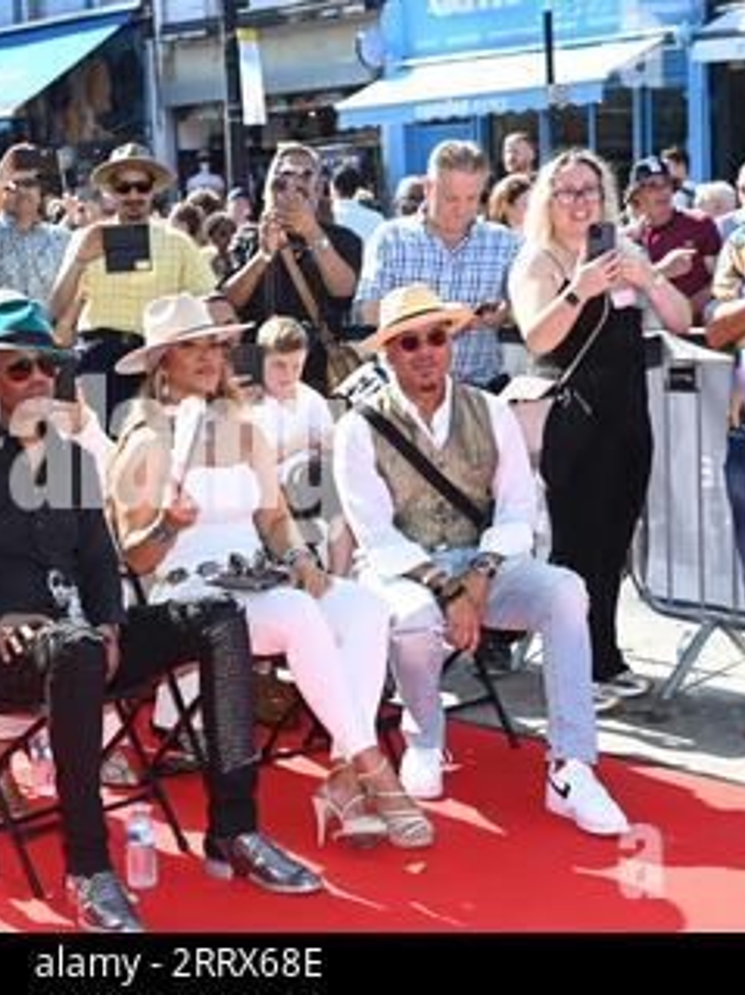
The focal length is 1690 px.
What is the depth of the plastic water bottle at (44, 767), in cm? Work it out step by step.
Edge pixels: (39, 730), (44, 797)
Actual size: about 21.0 cm
Size in the image = sqrt((44 - 39)^2 + (797 - 730)^2) = 67 px
Depth = focal length * actual size / size in the image = 1690 * 21.0 / 67 = 529.7 cm
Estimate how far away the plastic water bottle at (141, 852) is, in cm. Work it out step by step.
Edge pixels: (139, 802), (143, 890)
Actual size: about 22.9 cm
Size in the image = sqrt((143 - 139)^2 + (890 - 802)^2) = 88 px
Depth = focal length * actual size / size in the image = 1690 * 22.9 / 88 = 439.8 cm
